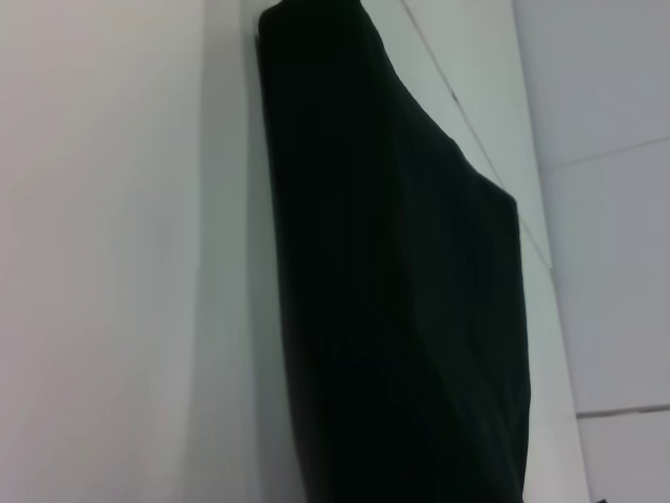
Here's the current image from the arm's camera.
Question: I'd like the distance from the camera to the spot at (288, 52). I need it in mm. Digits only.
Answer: 237

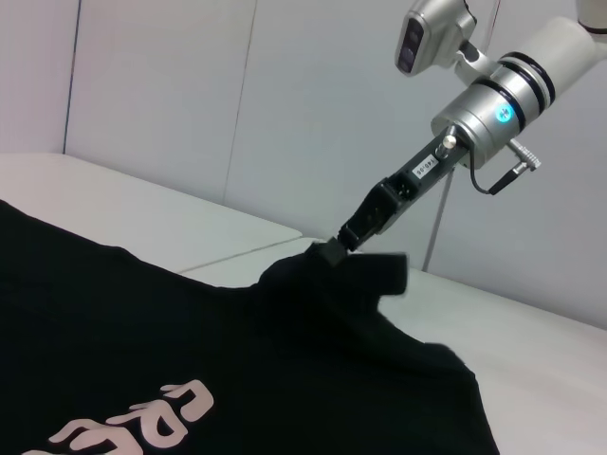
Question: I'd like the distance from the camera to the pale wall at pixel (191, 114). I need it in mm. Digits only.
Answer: 999

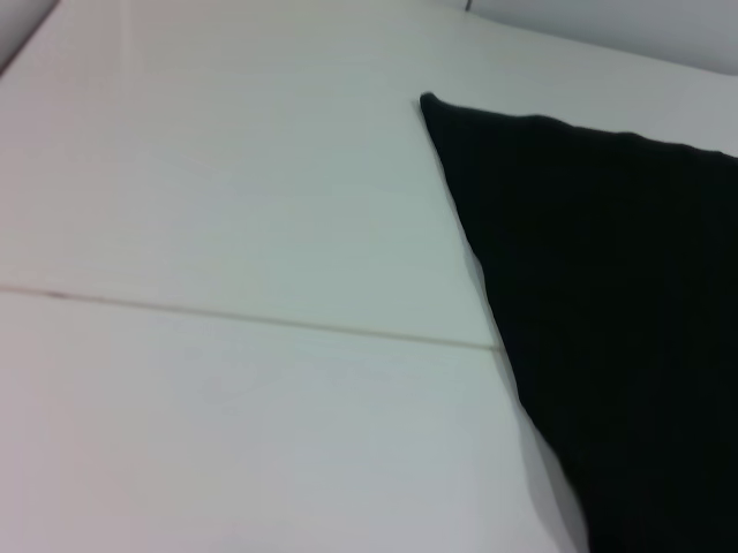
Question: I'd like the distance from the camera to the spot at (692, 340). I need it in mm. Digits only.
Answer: 392

